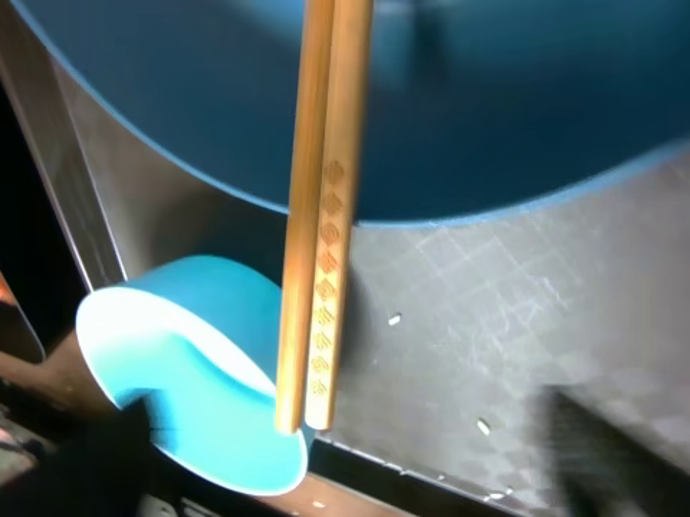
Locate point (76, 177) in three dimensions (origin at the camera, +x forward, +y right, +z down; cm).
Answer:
(22.0, -12.8, -3.9)

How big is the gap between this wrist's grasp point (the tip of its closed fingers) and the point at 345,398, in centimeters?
13.9

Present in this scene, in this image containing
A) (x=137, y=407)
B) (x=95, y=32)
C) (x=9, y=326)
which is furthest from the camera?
(x=9, y=326)

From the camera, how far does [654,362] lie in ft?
0.498

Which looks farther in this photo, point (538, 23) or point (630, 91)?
point (538, 23)

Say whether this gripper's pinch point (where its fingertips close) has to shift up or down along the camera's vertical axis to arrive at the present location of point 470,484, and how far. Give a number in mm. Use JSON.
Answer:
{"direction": "down", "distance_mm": 74}

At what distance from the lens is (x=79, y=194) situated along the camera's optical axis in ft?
0.735

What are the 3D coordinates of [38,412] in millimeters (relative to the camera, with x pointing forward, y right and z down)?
(418, -279, 140)

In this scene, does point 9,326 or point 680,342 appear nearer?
point 680,342

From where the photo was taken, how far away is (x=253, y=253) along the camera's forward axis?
20.2cm

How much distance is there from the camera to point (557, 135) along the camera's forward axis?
96 mm

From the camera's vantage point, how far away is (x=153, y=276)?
18.6 cm

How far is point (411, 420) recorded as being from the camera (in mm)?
217

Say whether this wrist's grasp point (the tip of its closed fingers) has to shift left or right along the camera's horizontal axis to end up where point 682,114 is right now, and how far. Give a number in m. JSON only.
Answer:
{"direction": "right", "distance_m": 0.057}

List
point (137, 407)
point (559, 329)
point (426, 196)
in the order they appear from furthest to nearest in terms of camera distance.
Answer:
1. point (559, 329)
2. point (426, 196)
3. point (137, 407)

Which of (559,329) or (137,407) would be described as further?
(559,329)

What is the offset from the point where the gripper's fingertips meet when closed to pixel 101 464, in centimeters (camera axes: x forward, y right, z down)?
(-2.8, -3.4, -0.4)

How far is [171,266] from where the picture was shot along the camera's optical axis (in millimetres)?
198

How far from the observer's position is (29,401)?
42.7cm

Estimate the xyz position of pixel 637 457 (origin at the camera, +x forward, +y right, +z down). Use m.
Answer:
(0.065, 0.041, 0.028)

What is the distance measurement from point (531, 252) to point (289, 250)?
3.24 inches

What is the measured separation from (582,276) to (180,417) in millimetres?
206

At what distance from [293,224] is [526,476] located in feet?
0.552

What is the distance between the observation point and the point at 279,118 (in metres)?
0.132

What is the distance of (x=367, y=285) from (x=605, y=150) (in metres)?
0.112

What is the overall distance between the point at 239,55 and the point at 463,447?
0.185 m

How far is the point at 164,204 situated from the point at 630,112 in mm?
184
